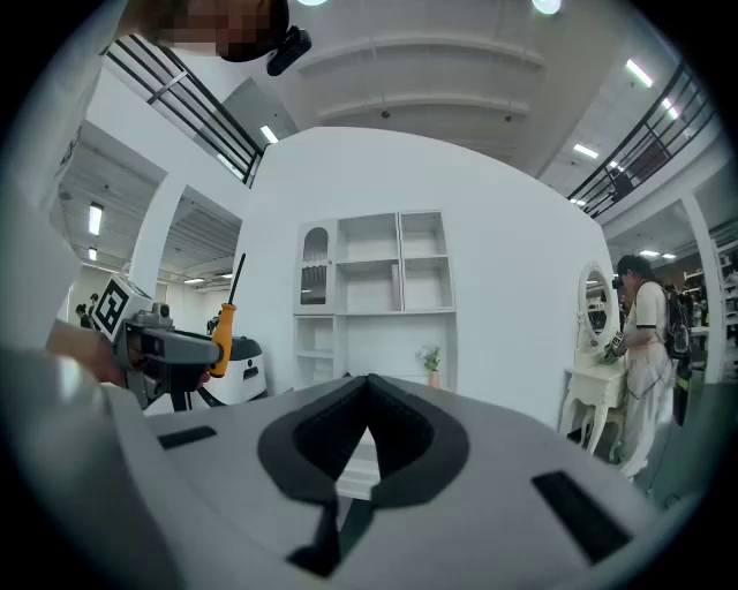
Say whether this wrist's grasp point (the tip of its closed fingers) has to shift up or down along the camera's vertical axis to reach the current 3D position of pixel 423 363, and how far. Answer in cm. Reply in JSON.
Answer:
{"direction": "down", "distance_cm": 42.0}

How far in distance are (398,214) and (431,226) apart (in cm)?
28.5

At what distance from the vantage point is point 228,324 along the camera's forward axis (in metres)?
0.183

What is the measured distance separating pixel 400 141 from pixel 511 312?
1.842 metres

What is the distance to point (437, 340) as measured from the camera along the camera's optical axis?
1.092 meters

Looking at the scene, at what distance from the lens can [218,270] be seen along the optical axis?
10.656 feet

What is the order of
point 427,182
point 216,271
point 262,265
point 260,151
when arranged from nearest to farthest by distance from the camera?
1. point 427,182
2. point 262,265
3. point 260,151
4. point 216,271

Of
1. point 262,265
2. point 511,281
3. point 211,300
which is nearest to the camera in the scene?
point 511,281

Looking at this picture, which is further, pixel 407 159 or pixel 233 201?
pixel 233 201

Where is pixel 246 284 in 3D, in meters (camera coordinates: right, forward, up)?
(-1.187, 1.480, 0.084)

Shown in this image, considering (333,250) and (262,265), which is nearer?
(333,250)

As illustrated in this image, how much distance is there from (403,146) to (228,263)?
3.758m

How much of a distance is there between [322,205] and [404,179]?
74.8cm

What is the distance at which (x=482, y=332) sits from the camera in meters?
1.042

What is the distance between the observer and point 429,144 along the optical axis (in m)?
1.347

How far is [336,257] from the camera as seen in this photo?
3.474 feet

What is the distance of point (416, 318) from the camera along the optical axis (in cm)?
113.8

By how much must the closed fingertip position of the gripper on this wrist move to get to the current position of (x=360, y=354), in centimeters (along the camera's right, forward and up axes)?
(-5.4, 106.7, -37.8)

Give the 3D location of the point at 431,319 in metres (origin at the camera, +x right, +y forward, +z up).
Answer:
(0.419, 1.118, -0.181)

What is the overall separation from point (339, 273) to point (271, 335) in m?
0.831

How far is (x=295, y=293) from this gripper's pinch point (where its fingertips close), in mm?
1074

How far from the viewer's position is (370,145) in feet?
4.786

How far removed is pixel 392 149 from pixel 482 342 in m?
1.853

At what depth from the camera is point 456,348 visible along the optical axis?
0.875m

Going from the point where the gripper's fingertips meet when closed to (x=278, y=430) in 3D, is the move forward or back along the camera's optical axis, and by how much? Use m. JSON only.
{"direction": "back", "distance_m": 0.061}

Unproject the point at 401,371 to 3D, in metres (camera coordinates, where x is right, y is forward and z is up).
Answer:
(0.220, 1.102, -0.532)

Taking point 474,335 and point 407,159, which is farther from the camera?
point 407,159
